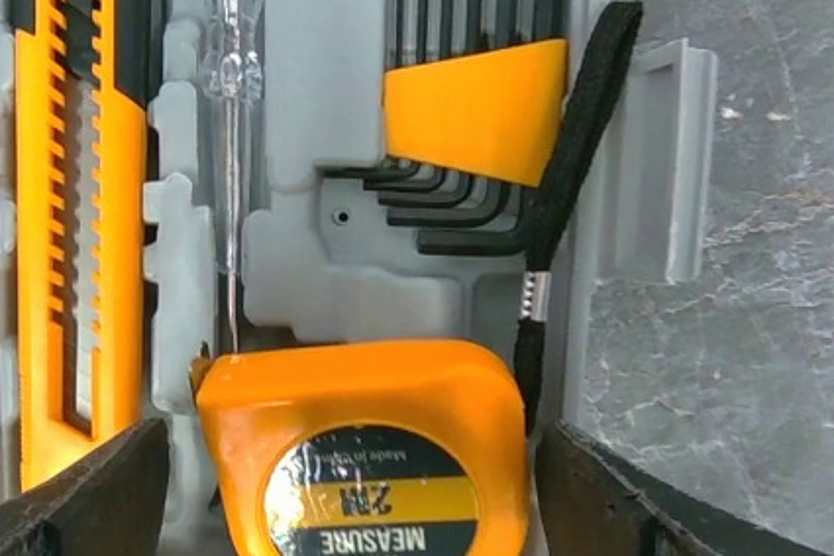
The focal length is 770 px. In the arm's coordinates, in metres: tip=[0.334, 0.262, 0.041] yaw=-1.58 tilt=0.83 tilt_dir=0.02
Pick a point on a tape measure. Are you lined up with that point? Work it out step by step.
Tape measure: pixel (371, 460)
Spot straight below the gripper: (350, 441)
Error right in the image ≈ 0.004 m
Error up in the image ≈ -0.002 m
Image right, in the arm's axes = (cos(yaw), sin(yaw)) = (cos(-1.58), sin(-1.58)) = (-0.009, -1.000)
Image up, in the arm's axes = (-sin(yaw), cos(yaw)) = (1.000, -0.009)
Move = error right · image right + error up · image up = 0.004 · (-0.009, -1.000) + (-0.002) · (1.000, -0.009) = (-0.002, -0.004) m
Target = tip + move = (0.334, 0.262) + (-0.002, -0.004) = (0.332, 0.258) m
Length of the move = √((-0.002)² + (-0.004)²) = 0.004 m
Lined up (within 0.02 m)? 0.004 < 0.02, so yes
